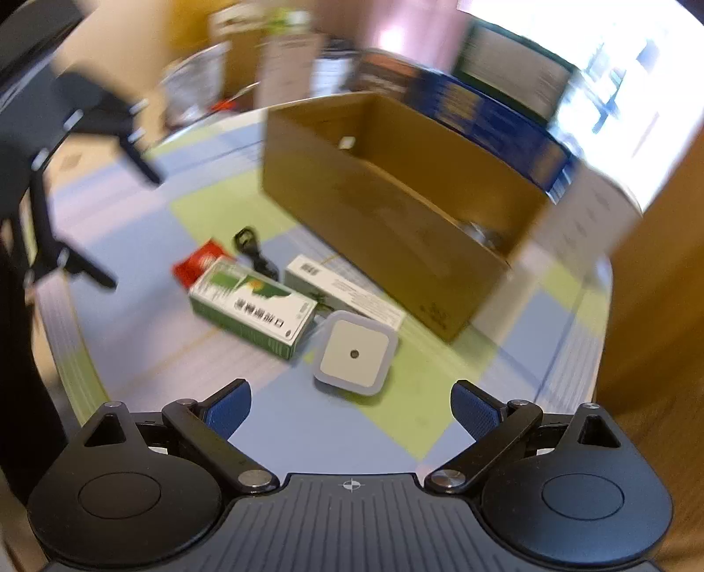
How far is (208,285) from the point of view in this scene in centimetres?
29.4

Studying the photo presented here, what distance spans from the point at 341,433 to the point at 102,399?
8.85 inches

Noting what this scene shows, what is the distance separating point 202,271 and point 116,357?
0.416ft

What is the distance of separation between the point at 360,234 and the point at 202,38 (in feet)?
5.07

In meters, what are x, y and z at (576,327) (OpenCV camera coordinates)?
(0.347, 0.034, 0.424)

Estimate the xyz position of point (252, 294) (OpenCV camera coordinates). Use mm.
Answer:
(-92, -11, 300)

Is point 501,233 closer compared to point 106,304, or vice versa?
point 106,304

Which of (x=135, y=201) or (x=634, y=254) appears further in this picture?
(x=634, y=254)

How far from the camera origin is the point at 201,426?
74 mm

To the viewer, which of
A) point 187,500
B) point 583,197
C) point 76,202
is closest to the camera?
point 187,500

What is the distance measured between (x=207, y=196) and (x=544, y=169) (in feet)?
1.68

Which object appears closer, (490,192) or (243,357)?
(243,357)

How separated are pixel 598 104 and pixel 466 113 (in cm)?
159.8

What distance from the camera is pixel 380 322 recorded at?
0.31 m

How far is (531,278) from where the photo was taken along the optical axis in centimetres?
46.3

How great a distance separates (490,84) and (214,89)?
1.10 m

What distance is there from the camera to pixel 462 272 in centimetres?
29.2

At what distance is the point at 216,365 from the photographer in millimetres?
283

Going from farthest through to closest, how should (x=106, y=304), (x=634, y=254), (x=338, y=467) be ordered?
(x=634, y=254) → (x=106, y=304) → (x=338, y=467)

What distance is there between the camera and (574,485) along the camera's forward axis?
47mm

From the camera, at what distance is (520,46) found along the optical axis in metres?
0.33

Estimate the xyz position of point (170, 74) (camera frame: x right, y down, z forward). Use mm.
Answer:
(-674, -860, 869)

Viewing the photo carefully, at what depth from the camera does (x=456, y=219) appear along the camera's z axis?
496 millimetres
